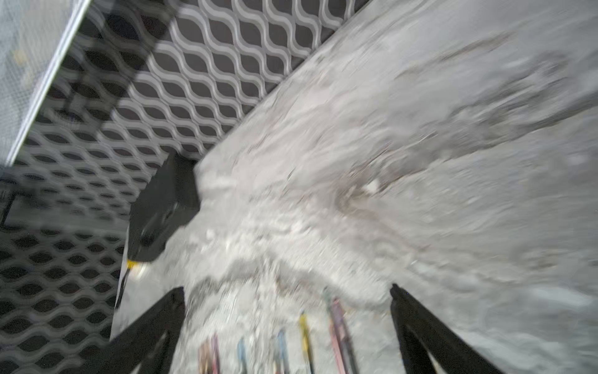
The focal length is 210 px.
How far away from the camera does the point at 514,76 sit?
23.4 cm

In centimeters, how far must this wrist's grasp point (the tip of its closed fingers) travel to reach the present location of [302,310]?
22.9

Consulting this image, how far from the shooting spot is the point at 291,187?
0.376 meters

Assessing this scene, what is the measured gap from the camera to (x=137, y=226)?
56.7 centimetres

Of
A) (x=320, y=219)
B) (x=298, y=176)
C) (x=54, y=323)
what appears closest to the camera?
(x=320, y=219)

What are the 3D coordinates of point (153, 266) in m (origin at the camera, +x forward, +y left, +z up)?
(0.571, 0.372, -0.214)

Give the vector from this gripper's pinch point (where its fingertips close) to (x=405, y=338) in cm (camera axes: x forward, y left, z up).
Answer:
(-0.9, -4.7, -1.0)

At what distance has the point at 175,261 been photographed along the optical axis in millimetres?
521

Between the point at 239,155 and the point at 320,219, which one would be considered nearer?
the point at 320,219

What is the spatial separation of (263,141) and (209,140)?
0.243m

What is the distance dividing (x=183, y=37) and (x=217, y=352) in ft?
1.851

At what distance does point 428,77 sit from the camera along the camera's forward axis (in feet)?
0.956

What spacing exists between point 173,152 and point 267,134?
0.332 metres

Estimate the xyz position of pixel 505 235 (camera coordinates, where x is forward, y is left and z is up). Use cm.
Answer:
(20.0, -20.8, -4.7)

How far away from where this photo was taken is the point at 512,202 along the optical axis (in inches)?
8.05

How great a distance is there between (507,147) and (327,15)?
43.1 cm

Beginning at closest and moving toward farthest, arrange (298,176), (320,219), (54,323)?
(320,219), (298,176), (54,323)

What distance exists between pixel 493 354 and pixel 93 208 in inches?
37.69

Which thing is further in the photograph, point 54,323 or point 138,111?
point 54,323

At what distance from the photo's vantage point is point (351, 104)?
13.97 inches

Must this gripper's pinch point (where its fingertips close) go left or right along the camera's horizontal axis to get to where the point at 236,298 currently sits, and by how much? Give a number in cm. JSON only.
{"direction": "left", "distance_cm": 9.4}

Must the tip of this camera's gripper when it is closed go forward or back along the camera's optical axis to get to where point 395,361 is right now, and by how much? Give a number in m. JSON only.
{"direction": "forward", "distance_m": 0.123}

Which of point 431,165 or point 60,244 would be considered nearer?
point 431,165

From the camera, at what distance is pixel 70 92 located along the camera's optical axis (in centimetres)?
44.4

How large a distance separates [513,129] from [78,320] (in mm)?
1046

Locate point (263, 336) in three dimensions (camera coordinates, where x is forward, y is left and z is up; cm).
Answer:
(31.6, 4.0, -21.6)

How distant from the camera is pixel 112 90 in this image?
0.462 metres
